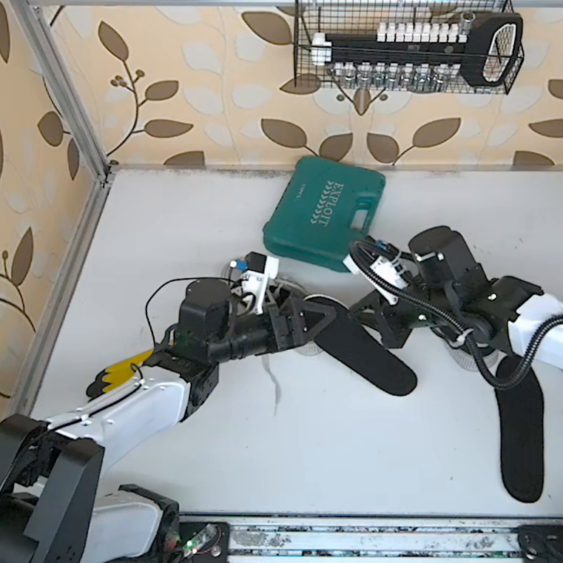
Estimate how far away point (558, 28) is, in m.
0.991
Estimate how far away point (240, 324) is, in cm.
75.4
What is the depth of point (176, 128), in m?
1.180
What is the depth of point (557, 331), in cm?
55.5
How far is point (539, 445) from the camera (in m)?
0.841
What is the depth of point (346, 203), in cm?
110.7
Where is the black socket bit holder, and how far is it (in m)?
(488, 51), 0.858 m
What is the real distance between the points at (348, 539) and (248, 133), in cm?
79.7
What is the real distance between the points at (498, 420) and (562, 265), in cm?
35.9
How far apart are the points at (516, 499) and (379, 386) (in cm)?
25.0
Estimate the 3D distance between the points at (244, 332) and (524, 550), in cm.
49.0
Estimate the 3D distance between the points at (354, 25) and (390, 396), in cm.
63.7
